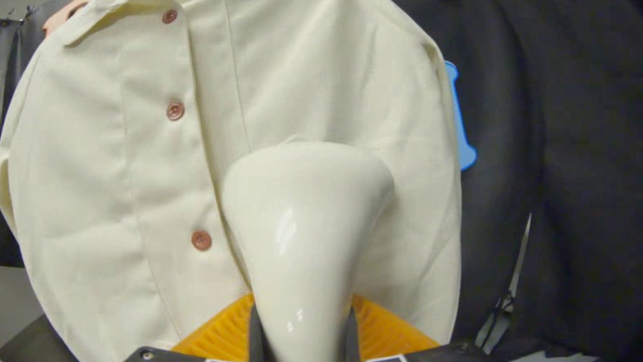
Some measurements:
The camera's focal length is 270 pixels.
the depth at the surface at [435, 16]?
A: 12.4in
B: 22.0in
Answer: B
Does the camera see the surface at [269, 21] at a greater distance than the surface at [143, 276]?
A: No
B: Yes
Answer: B
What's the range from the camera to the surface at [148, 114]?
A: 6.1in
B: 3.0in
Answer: A
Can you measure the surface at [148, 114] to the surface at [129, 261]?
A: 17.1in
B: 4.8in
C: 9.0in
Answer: B
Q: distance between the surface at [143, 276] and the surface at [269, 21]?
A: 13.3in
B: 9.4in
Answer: B
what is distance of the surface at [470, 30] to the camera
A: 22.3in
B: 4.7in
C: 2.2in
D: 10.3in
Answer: A
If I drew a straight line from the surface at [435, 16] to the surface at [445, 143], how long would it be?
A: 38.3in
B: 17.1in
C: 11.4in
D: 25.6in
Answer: D
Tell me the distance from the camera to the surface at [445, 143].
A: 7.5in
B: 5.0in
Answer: A
